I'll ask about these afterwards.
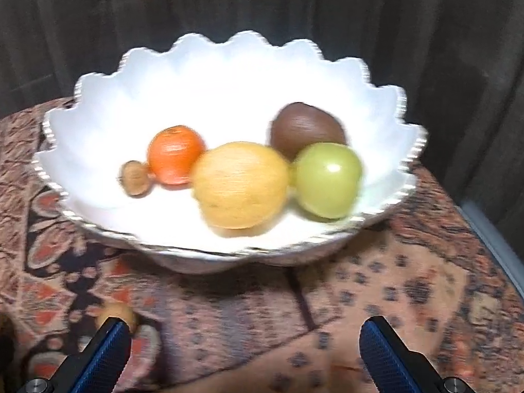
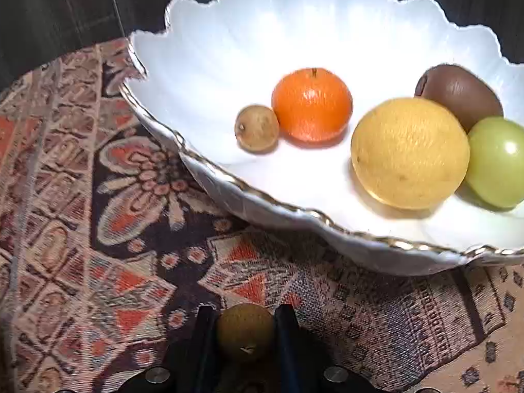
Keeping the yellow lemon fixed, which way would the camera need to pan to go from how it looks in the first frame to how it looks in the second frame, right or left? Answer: left
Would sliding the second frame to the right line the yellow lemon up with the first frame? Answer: no
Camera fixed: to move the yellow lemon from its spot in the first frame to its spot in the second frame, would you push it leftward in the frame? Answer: no
